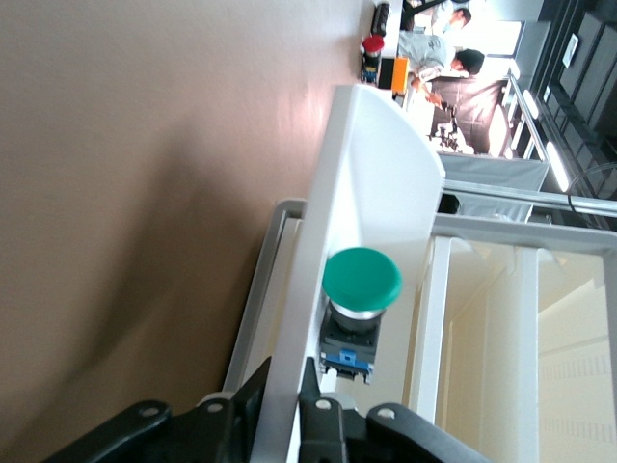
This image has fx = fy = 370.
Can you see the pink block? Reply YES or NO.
NO
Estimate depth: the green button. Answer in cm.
17.9 cm
